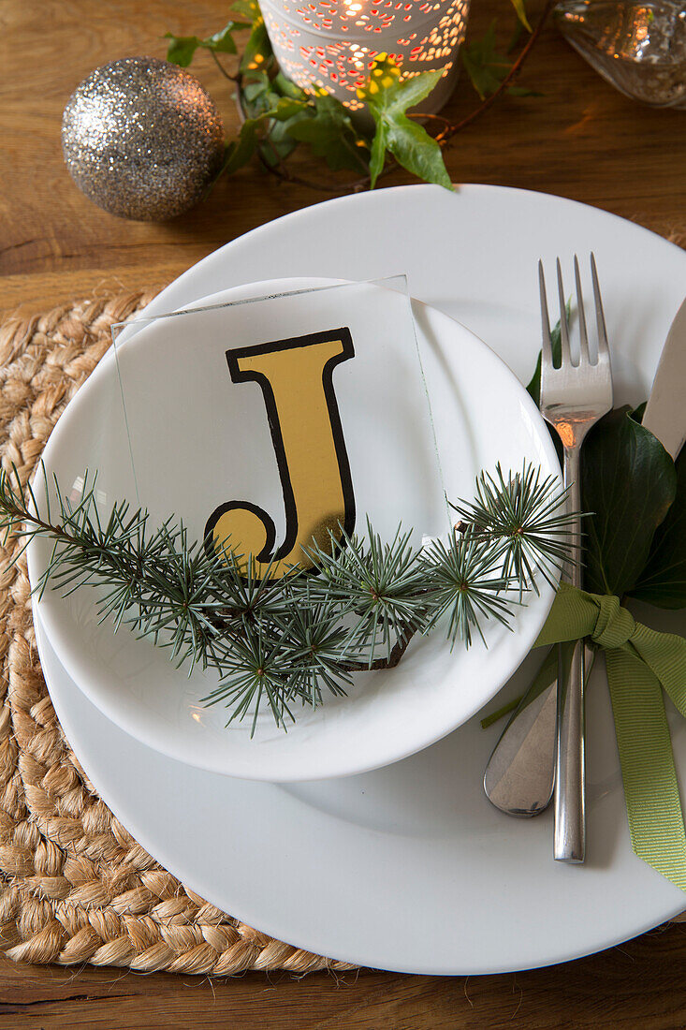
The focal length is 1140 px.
Can I get the width of the silver glitter ornament ball near (x=142, y=138)?
2.4 in
wondering how long the silver fork near (x=572, y=426) is
7.5 in
Looking at this picture, how long is the fork handle near (x=572, y=713)?
4.9 in
